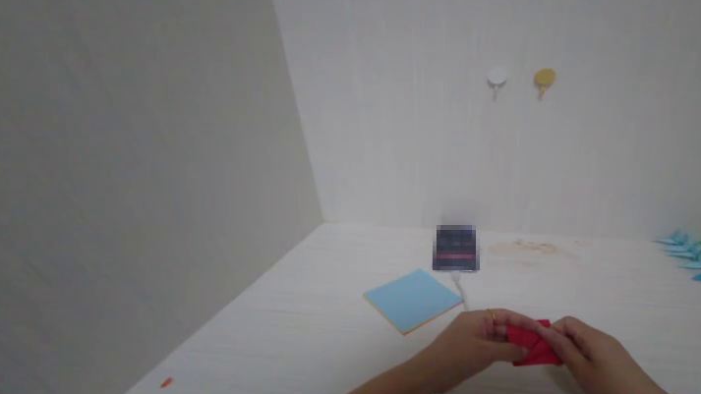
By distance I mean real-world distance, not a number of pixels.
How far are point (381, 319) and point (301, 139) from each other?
17.21 inches

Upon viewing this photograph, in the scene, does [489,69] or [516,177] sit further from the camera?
[516,177]

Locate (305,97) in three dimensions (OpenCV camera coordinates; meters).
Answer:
(-0.071, -0.227, 0.575)

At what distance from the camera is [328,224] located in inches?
27.65

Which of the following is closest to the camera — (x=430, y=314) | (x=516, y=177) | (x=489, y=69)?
(x=430, y=314)

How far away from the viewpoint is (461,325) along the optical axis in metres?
0.266

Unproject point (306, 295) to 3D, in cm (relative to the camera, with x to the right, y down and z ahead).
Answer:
(-5.8, 18.9, 47.6)

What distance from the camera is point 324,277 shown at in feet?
1.676

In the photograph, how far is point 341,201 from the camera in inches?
26.73

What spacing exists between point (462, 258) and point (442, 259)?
36mm

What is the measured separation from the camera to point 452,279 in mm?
451

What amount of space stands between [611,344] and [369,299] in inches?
11.78

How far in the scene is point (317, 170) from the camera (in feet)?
2.150

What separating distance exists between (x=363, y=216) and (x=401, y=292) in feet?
0.892

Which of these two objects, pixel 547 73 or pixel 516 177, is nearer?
pixel 547 73

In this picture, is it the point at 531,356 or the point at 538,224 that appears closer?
the point at 531,356

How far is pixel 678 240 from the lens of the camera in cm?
43.2

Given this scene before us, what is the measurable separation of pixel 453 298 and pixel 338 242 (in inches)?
10.76

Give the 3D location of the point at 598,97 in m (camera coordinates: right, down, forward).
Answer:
(0.375, -0.206, 0.391)

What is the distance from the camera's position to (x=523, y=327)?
0.269m

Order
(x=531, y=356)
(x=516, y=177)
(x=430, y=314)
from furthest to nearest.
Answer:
(x=516, y=177) → (x=430, y=314) → (x=531, y=356)

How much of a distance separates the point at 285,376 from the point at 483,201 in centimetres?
44.4

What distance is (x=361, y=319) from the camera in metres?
0.406
